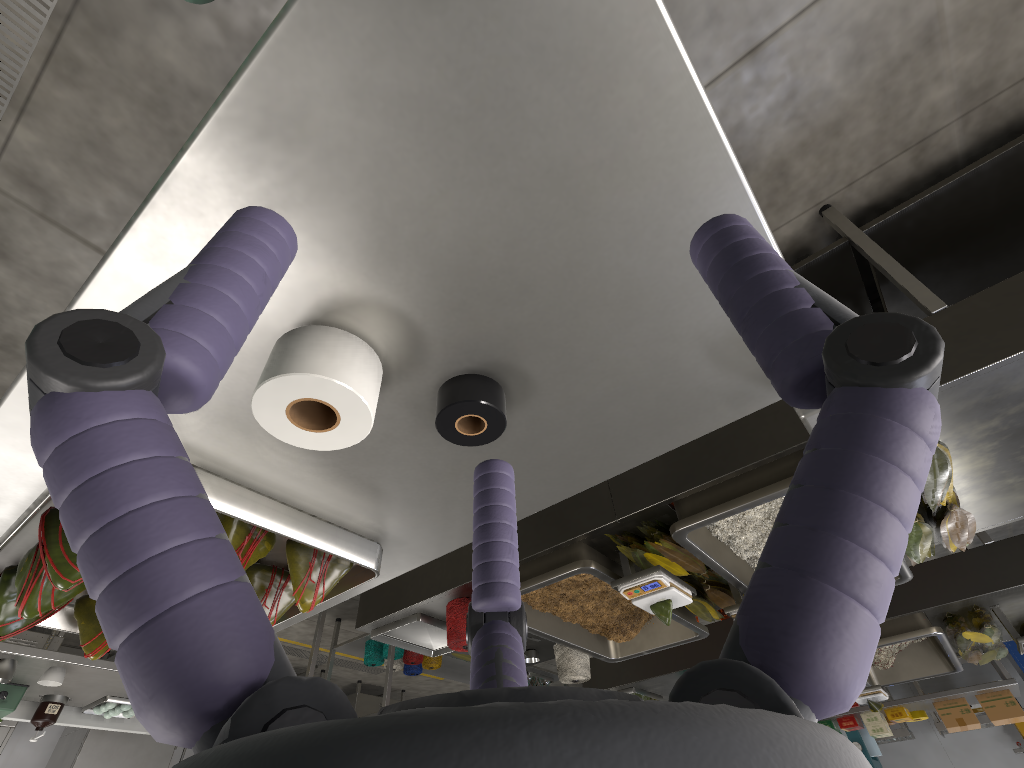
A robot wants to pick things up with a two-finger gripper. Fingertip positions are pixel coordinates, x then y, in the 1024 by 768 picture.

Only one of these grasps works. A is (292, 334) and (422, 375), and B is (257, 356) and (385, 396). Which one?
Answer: B

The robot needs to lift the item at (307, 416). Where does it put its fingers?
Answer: [[255, 365], [383, 399]]

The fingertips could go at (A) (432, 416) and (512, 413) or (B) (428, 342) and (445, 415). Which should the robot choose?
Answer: A

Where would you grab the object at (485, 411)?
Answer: [[422, 402], [518, 402]]

